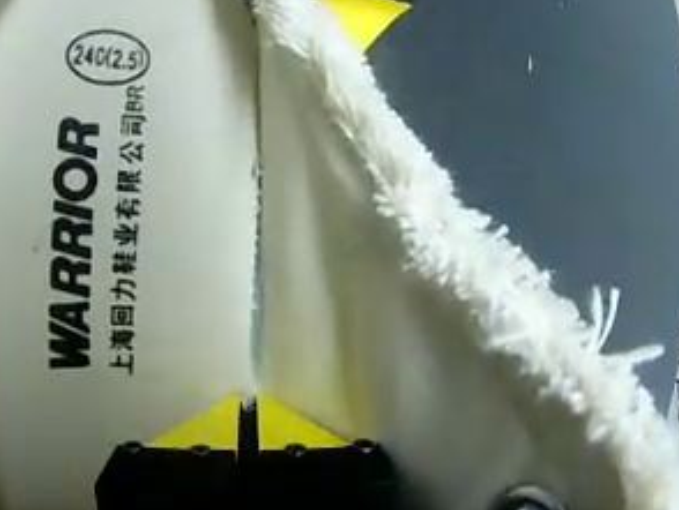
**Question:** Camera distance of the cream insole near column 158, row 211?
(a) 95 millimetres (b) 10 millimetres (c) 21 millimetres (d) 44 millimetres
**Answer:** a

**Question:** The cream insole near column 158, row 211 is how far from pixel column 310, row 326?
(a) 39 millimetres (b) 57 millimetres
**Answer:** a

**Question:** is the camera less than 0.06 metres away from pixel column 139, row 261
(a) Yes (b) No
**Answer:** b

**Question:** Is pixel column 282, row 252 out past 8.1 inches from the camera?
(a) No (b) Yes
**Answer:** a

